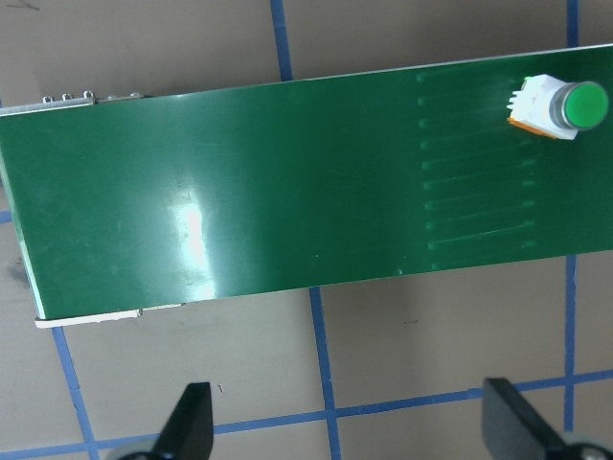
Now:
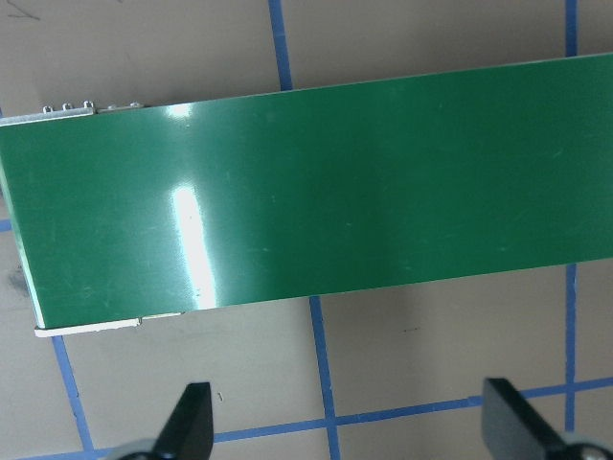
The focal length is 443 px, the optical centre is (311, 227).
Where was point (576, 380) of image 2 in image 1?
[575, 373]
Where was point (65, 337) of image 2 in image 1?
[65, 328]
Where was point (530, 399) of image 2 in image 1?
[529, 392]
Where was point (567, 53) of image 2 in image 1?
[568, 43]
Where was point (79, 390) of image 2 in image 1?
[80, 382]
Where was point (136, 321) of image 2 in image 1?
[136, 312]
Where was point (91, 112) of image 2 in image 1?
[91, 102]
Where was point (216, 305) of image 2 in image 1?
[217, 296]
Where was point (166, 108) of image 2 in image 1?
[166, 99]
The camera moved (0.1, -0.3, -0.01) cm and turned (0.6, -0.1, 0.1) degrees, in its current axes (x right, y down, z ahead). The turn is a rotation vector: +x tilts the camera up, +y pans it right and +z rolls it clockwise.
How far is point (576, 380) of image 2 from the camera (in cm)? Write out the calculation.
In image 1: (575, 373)
Lens distortion: small
Without the rotation = (575, 373) rotated by (-0.6, 0.1, -0.1) degrees = (577, 378)
Disparity in y = 378 − 380 = -2 px, too small to triangulate
Depth ≈ 43.7 cm
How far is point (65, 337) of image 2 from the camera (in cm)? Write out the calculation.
In image 1: (65, 328)
Lens distortion: small
Without the rotation = (65, 328) rotated by (-0.6, 0.1, -0.1) degrees = (66, 333)
Disparity in y = 333 − 337 = -4 px, too small to triangulate
Depth ≈ 40.9 cm
